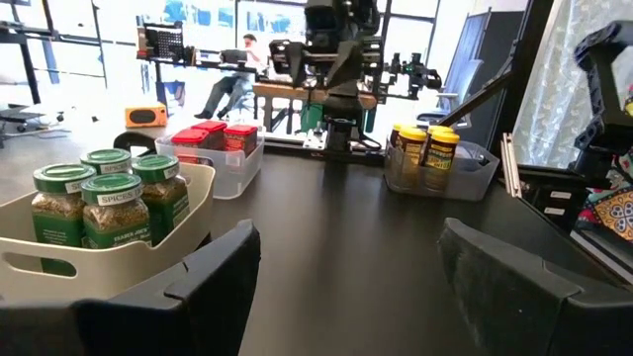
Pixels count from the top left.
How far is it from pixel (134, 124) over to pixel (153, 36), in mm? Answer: 2679 mm
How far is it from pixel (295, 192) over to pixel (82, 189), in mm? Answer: 333 mm
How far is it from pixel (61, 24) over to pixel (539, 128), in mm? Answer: 4551 mm
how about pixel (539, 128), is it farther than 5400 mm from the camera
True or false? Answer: false
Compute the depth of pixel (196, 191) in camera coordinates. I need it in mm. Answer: 422 mm
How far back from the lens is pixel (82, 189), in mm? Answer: 283 mm
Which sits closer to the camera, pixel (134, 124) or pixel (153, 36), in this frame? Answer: pixel (134, 124)
